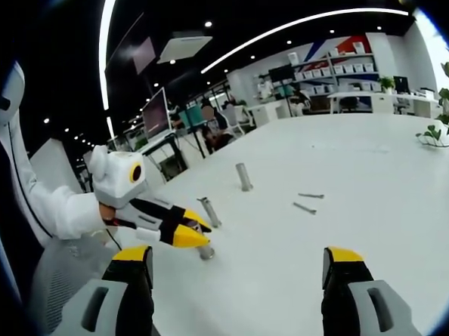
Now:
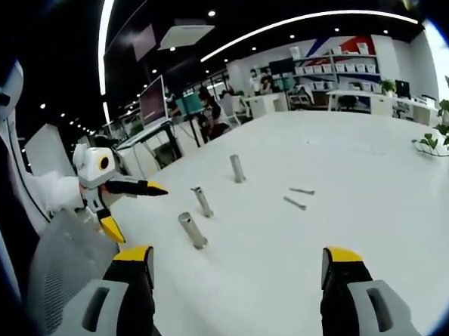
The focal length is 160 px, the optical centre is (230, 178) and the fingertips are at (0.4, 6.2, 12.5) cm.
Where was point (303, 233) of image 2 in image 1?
[313, 238]
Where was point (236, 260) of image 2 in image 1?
[245, 269]
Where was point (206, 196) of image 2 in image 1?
[213, 206]
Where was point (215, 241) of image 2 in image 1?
[222, 251]
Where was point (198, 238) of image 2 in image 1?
[205, 249]
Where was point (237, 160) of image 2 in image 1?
[243, 168]
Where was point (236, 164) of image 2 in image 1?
[242, 173]
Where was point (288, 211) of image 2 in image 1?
[297, 216]
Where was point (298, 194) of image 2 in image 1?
[308, 199]
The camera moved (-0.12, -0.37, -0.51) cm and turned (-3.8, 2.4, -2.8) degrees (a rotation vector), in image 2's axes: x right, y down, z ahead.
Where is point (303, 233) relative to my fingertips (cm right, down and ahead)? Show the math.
In image 1: (313, 238)
Lens distortion: too large to triangulate
Depth: about 20.6 cm
Right of the camera: about 10.6 cm
Down from the camera: about 8.1 cm
Offset = (right, down, depth) - fingertips = (10.6, 8.1, 20.6) - (0.4, 6.2, 12.5) = (10.2, 1.9, 8.1) cm
Would closing now pinch that exact spot? no
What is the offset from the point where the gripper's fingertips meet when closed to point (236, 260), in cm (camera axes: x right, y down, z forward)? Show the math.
In image 1: (245, 269)
Lens distortion: too large to triangulate
Depth: about 20.1 cm
Right of the camera: about 0.9 cm
Down from the camera: about 11.5 cm
Offset = (right, down, depth) - fingertips = (0.9, 11.5, 20.1) - (0.4, 6.2, 12.5) = (0.5, 5.3, 7.6) cm
Would closing now pinch that exact spot? no
